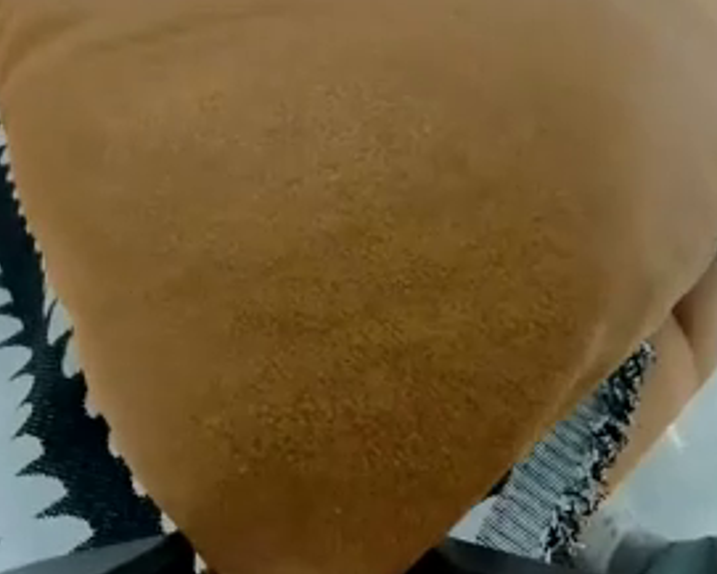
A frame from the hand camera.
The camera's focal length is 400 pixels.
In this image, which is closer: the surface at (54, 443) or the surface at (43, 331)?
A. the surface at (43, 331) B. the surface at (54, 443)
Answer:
B.
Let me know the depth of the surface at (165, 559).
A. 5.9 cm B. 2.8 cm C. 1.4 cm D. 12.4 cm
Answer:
A.
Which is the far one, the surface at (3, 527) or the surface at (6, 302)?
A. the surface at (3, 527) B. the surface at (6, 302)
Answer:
B.
